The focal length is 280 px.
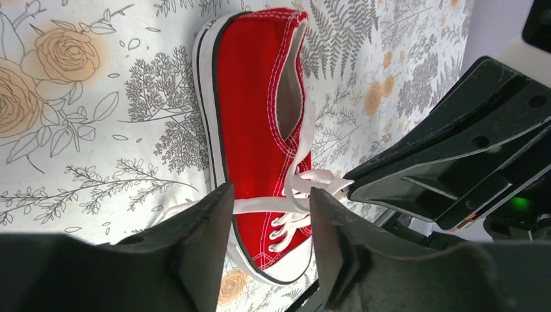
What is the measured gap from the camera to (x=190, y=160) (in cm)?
21.2

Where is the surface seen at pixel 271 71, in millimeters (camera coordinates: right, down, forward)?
(-3, -51, 162)

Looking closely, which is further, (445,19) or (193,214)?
(445,19)

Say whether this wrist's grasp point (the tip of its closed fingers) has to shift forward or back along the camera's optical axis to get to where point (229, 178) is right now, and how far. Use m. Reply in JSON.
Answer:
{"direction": "forward", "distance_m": 0.058}

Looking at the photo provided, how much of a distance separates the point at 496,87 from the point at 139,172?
0.229m

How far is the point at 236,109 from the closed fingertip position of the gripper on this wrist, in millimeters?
63

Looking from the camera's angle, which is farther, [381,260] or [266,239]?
[266,239]

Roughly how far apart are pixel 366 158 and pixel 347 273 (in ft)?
1.169

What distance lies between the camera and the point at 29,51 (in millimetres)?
135

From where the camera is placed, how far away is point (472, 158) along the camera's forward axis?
0.570 feet

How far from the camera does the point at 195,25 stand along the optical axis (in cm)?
18.6

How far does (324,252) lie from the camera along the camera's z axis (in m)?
0.110

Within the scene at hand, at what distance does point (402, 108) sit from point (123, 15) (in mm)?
415

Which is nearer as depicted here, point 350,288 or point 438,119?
point 350,288

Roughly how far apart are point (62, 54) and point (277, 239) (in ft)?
0.631

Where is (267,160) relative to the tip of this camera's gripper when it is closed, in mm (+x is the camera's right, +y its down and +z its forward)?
(-4, -17, 40)

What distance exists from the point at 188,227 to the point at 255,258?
0.168 metres

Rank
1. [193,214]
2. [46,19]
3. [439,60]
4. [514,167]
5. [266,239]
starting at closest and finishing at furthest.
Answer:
[193,214] → [46,19] → [514,167] → [266,239] → [439,60]

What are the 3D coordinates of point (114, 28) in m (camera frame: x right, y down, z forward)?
(-0.092, -0.073, 0.155)

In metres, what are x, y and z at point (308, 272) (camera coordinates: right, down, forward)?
(0.044, 0.158, 0.388)

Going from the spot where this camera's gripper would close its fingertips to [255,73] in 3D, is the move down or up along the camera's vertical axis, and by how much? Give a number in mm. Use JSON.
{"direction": "up", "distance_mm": 69}

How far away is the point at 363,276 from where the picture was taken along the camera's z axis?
0.061 meters

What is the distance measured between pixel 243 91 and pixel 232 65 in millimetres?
17

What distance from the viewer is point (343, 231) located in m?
0.086

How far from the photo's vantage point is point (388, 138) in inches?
17.51

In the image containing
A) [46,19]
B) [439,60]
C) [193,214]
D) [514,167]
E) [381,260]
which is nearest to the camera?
[381,260]

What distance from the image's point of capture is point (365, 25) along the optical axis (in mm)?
319
